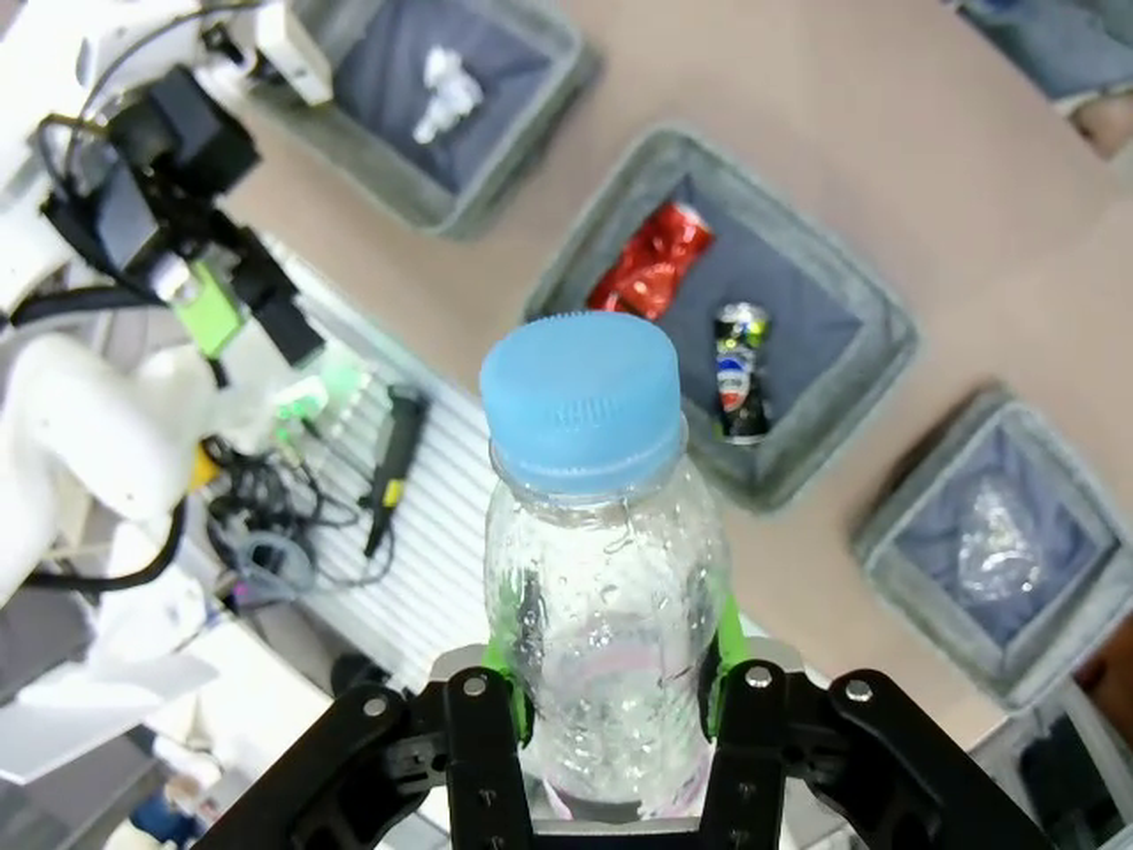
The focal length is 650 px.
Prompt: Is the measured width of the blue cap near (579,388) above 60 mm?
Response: No

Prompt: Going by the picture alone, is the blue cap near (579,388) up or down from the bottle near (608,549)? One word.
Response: Up

